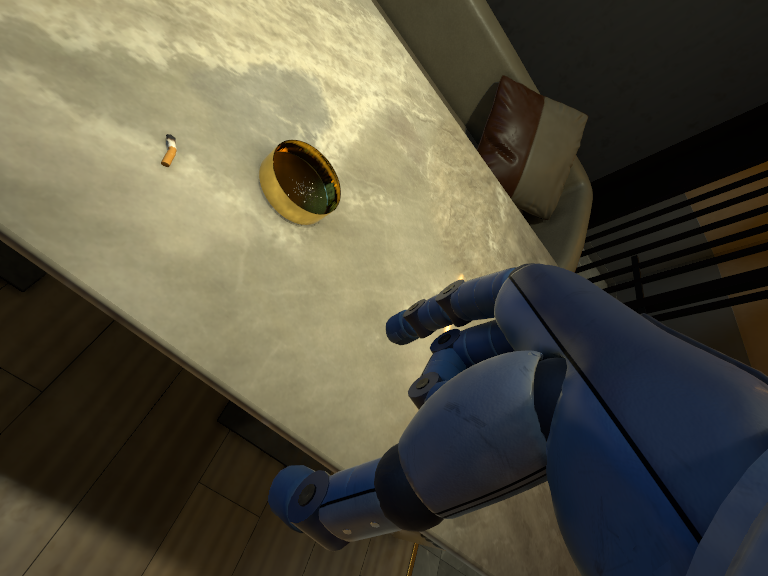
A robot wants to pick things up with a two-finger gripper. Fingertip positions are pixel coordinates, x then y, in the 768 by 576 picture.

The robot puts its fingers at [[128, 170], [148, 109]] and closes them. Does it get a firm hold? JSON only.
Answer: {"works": false, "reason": "misses"}

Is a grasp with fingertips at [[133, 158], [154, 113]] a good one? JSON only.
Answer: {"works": false, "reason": "misses"}

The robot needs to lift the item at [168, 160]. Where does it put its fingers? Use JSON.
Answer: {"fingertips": [[162, 183], [176, 123]]}

